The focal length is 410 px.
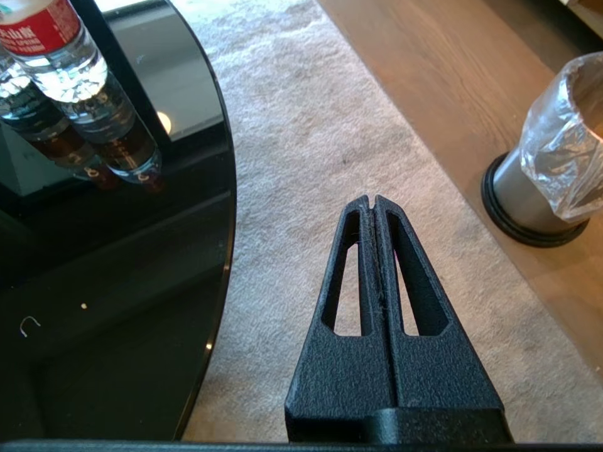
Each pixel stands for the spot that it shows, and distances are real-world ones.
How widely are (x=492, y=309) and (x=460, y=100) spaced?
510 millimetres

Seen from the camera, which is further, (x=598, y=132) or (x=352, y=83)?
(x=352, y=83)

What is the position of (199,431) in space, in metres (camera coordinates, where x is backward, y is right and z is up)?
(-0.679, -0.165, -0.337)

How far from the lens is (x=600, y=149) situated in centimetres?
53.0

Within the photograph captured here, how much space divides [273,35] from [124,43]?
0.712 m

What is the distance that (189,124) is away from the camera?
0.384 meters

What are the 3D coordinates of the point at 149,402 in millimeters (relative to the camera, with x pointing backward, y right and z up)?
(-282, -101, -118)

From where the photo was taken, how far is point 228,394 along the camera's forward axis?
2.304 ft

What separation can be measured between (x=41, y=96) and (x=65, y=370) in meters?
0.253

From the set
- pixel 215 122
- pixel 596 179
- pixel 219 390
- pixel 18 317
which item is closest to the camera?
pixel 18 317

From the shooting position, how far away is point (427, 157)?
889mm

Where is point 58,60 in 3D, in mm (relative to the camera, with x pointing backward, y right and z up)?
(-347, -193, 132)

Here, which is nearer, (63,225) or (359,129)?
(63,225)

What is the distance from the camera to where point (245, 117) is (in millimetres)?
948

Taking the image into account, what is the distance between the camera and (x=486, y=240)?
2.624 feet

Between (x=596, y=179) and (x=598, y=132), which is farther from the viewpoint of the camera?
(x=598, y=132)

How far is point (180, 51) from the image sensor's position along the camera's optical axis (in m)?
0.419

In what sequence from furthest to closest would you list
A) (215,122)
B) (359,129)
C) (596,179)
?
(359,129) > (596,179) > (215,122)

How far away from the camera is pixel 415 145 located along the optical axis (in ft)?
2.963

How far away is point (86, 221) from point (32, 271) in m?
0.052

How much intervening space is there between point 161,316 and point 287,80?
80.2cm

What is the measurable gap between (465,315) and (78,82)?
67.9 cm

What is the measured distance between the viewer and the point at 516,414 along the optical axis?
66.2 cm
